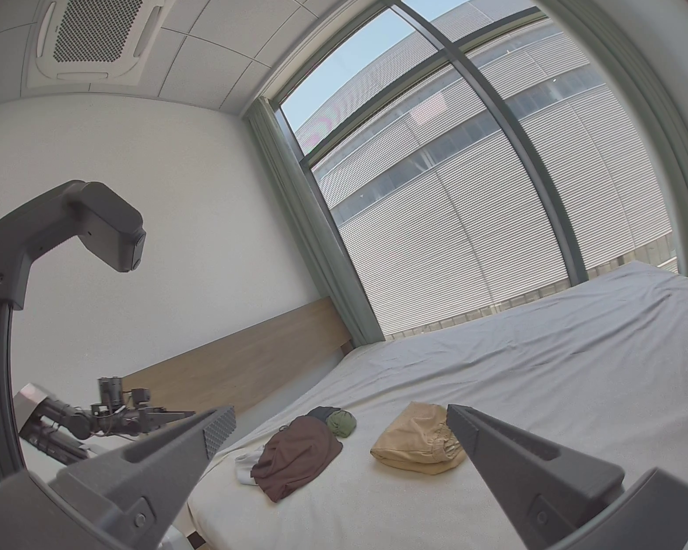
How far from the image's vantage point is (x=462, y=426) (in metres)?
0.07

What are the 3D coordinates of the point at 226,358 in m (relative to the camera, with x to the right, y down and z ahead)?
(-0.604, 0.420, 1.042)

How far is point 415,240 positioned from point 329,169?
0.94 metres

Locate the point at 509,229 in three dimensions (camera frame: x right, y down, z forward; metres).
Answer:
(0.998, -0.289, 1.194)

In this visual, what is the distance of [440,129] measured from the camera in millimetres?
1319

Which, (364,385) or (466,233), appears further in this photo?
(466,233)

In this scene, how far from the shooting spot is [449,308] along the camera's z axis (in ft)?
4.76

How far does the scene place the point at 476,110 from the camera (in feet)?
3.85

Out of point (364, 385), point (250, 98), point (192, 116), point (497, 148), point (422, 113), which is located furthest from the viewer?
point (250, 98)

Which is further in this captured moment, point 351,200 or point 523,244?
point 351,200

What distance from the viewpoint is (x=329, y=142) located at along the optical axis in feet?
5.67

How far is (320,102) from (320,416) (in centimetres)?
232.3

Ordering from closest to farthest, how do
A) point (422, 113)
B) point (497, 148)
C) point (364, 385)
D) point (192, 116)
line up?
point (364, 385)
point (497, 148)
point (422, 113)
point (192, 116)

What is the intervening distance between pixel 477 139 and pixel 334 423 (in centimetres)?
171.9

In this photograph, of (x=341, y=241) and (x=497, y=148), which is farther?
(x=341, y=241)

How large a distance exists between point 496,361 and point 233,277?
1428 millimetres

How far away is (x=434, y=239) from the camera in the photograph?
4.782 ft

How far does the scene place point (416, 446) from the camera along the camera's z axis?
1.403 ft

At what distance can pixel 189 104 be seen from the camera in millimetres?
1542

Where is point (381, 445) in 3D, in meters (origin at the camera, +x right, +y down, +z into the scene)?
(0.099, 0.439, 0.494)

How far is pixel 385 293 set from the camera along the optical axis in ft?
5.56

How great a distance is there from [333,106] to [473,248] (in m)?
1.60

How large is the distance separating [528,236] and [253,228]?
1830mm
